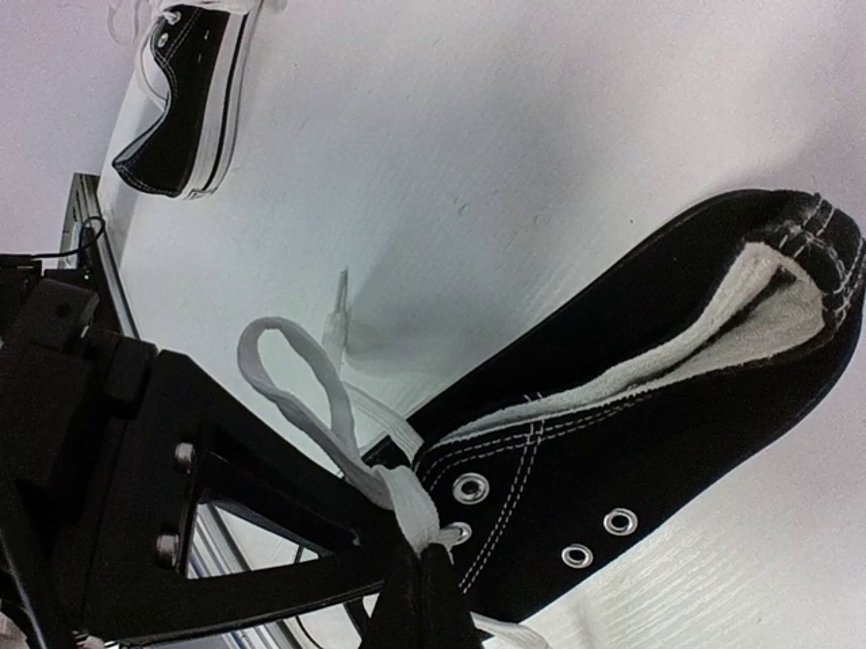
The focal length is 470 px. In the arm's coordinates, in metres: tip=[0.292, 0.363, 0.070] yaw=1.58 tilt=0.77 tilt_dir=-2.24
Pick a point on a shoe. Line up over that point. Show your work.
Shoe: at (194, 50)
Where the gripper would land: (496, 514)
Gap right in the picture ≈ -0.203 m
Gap up in the picture ≈ 0.224 m
Picture right, in the arm's axes = (cos(yaw), sin(yaw)) = (cos(1.58), sin(1.58)) = (-0.009, 1.000)
Picture up, in the arm's axes = (-sin(yaw), cos(yaw)) = (-1.000, -0.009)
Move = gap right · picture right + gap up · picture up = -0.203 · (-0.009, 1.000) + 0.224 · (-1.000, -0.009) = (-0.222, -0.205) m
Goal = tip + move = (0.292, 0.363) + (-0.222, -0.205) = (0.070, 0.158) m
Length of the move = √((-0.222)² + (-0.205)²) = 0.302 m
Already lined up (within 0.02 m)? 0.302 ≥ 0.02, so no
